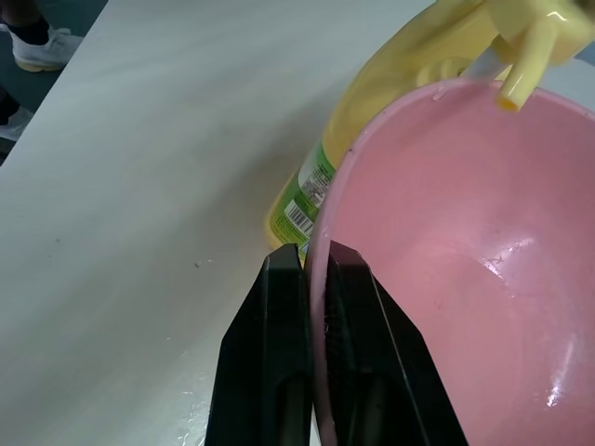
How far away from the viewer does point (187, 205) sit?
0.866ft

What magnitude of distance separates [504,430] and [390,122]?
124 mm

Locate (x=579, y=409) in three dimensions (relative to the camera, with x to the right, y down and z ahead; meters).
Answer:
(0.109, 0.071, 0.137)

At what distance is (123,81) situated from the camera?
0.967 ft

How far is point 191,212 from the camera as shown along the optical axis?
0.862 ft

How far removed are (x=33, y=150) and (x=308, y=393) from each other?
0.27 meters

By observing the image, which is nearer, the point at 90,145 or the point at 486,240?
the point at 486,240

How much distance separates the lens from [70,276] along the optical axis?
0.22m

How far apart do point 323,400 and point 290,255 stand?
29 millimetres

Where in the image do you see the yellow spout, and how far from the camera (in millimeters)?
(516,76), 104 millimeters

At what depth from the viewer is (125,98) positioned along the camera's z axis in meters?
0.29

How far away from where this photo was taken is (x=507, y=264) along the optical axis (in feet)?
0.50

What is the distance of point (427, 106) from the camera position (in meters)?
0.10

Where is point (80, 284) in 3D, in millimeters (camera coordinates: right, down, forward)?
(-128, 38, 219)

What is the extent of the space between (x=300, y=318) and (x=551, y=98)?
4.22 inches

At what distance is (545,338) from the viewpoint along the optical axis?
0.15m

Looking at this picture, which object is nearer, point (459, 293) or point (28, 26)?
point (459, 293)

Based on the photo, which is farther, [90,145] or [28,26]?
[28,26]
